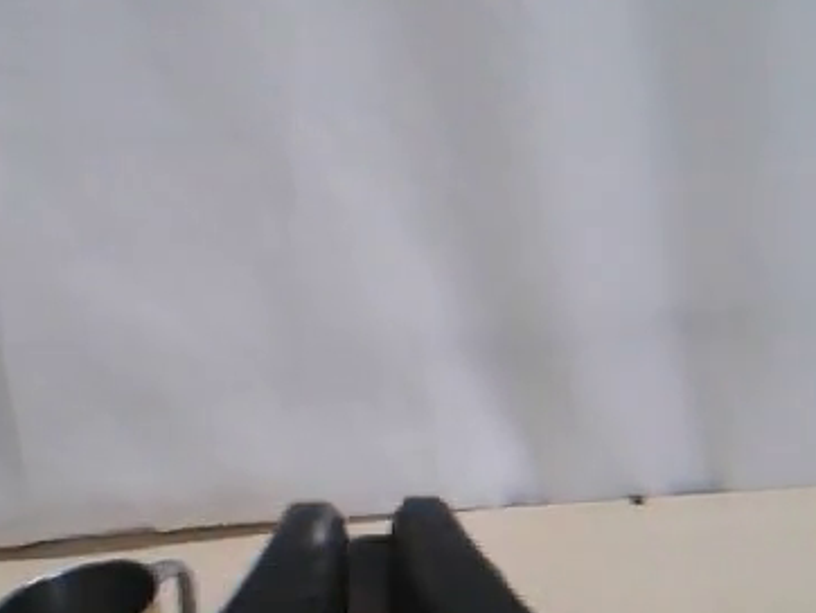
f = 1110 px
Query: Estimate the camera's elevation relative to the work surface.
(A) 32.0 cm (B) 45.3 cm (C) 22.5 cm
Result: (A)
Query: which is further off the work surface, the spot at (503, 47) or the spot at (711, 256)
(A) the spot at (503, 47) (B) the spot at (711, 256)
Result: (A)
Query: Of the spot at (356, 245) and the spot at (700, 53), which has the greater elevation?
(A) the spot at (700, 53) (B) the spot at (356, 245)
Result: (A)
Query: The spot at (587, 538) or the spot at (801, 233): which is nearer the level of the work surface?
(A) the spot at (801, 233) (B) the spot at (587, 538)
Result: (B)
